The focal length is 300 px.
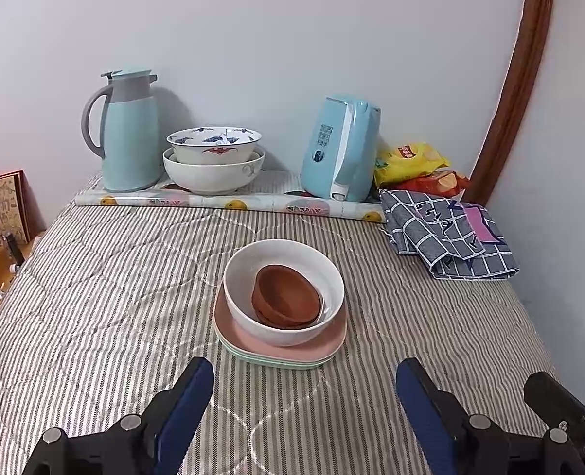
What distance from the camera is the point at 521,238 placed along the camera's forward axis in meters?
0.577

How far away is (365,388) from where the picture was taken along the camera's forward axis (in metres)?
0.280

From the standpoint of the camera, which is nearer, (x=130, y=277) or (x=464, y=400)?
(x=464, y=400)

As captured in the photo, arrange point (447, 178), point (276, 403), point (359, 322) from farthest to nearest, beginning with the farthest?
point (447, 178) > point (359, 322) > point (276, 403)

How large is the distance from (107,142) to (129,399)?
0.454m

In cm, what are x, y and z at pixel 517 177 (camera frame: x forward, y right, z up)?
(59.2, 56.2, 18.0)

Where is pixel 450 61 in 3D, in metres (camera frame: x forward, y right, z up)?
(0.547, 0.358, 0.436)

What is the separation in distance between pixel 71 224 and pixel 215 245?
0.951ft

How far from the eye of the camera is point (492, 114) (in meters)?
0.620

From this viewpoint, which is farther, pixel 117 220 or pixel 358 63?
pixel 358 63

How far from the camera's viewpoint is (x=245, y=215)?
510mm

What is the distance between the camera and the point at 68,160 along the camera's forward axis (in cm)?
58.7

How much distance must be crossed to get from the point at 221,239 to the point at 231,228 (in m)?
0.033

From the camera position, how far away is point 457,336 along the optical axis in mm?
358

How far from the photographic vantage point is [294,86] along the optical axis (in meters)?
0.583

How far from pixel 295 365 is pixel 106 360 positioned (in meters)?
0.209

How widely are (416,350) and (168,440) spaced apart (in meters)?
0.337

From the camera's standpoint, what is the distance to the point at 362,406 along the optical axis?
0.263 metres

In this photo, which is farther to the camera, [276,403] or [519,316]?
[519,316]

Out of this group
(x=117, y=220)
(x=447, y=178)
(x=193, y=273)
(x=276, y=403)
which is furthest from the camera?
(x=447, y=178)

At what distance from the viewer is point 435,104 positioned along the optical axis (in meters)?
0.615

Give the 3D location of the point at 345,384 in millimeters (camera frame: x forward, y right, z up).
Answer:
(281, 55, -152)

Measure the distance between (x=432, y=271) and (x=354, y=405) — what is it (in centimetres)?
28.0
